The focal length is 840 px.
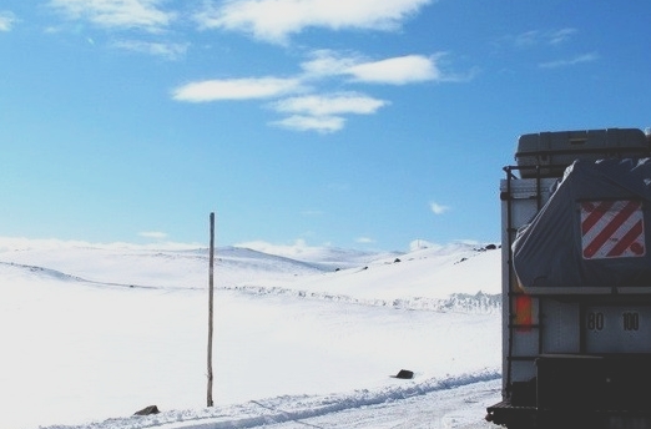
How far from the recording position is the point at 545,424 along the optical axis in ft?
24.4

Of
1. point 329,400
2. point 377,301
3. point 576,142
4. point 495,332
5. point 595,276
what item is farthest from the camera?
point 377,301

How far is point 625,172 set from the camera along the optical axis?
7.67m

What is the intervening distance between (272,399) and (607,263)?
8575 millimetres

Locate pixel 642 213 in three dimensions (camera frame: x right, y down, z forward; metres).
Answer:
(2.75, 0.01, 7.49)

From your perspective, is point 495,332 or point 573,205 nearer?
point 573,205

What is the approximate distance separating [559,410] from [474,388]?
34.5ft

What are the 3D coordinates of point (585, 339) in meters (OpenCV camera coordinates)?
(2.42, 1.18, 7.91)

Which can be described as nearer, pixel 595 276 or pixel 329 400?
pixel 595 276

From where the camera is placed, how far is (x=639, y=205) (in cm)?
751

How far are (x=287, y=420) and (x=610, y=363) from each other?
633 centimetres

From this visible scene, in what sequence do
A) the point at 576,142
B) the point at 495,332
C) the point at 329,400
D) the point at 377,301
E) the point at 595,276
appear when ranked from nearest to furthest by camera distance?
the point at 595,276
the point at 576,142
the point at 329,400
the point at 495,332
the point at 377,301

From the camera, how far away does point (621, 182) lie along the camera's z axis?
7592mm

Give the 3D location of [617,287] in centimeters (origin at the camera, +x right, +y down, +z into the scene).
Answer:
(255, 65, 747)

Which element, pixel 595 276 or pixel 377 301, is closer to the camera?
pixel 595 276

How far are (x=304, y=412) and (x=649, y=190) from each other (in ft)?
24.5

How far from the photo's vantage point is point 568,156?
349 inches

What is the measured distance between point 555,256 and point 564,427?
151cm

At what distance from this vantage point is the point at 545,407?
7.46 meters

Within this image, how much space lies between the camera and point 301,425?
12078 mm

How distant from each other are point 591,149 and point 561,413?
9.36 feet

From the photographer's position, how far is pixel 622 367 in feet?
24.2

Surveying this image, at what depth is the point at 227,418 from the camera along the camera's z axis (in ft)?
40.4
